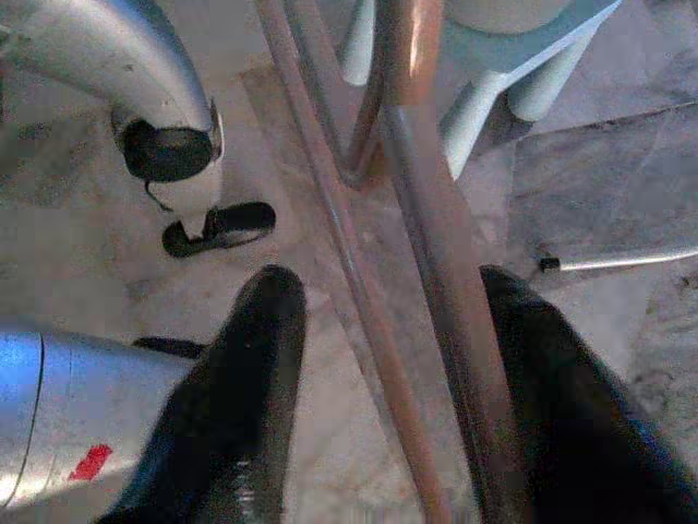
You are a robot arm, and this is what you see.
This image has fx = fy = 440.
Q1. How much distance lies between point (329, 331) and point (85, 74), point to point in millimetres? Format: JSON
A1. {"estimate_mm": 506}

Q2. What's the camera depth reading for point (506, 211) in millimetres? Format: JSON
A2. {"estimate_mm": 800}

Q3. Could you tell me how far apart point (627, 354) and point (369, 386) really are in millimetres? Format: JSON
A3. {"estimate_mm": 448}

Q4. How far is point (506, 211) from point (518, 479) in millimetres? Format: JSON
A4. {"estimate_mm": 790}

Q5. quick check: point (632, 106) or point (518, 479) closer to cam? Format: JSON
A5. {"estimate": "point (518, 479)"}

